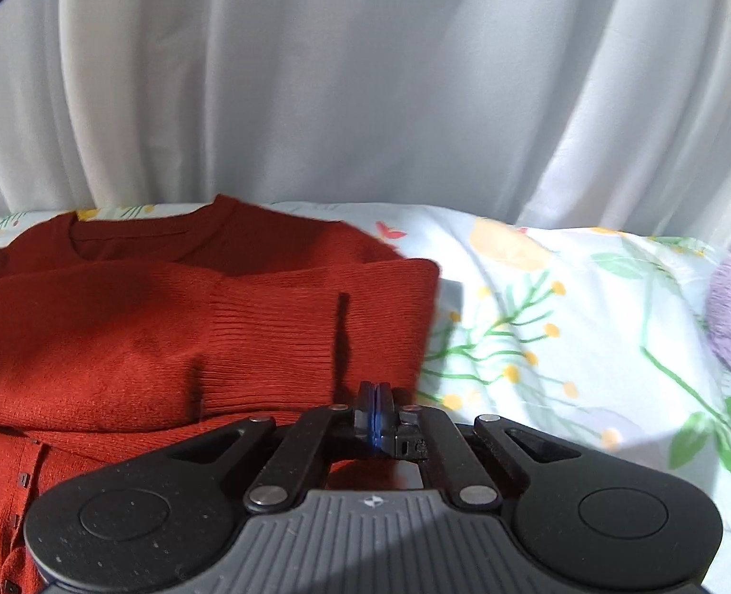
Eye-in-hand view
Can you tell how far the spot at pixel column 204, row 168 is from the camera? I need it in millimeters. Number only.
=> 332
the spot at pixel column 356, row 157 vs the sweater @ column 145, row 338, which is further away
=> spot at pixel column 356, row 157
